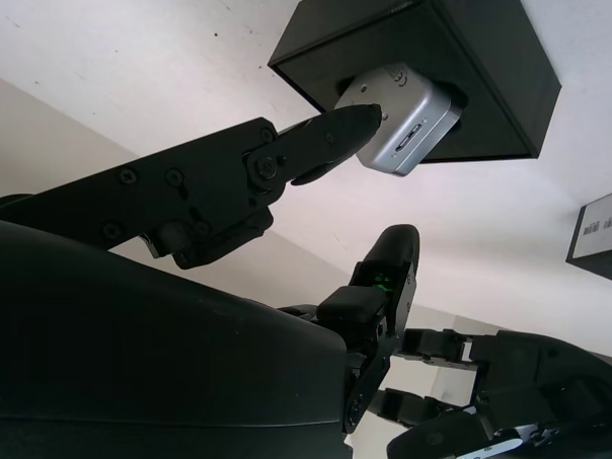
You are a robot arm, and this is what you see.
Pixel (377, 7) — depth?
It's about 12.6 centimetres away.
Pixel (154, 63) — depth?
It's about 31.4 centimetres away.
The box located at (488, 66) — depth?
It's about 12.8 centimetres away.
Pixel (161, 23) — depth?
It's about 25.6 centimetres away.
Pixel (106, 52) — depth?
It's about 33.3 centimetres away.
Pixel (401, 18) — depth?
It's about 12.0 centimetres away.
